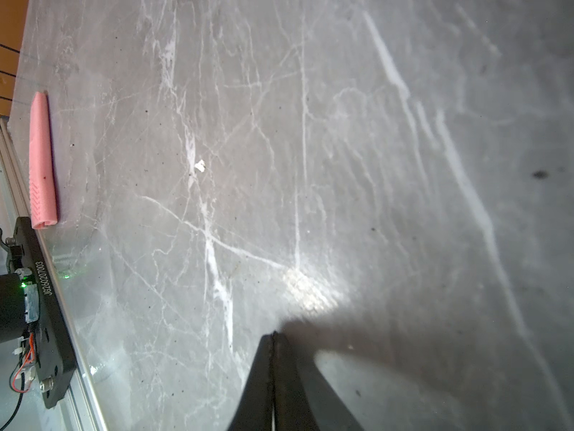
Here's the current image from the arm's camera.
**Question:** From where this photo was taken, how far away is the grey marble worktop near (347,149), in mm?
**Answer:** 85

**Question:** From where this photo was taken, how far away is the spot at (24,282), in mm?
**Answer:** 233

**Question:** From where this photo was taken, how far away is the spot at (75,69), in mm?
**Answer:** 205

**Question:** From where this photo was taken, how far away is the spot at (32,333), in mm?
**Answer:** 233

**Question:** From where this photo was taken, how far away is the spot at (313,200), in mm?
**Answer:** 92

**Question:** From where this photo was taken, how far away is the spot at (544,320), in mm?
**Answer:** 62

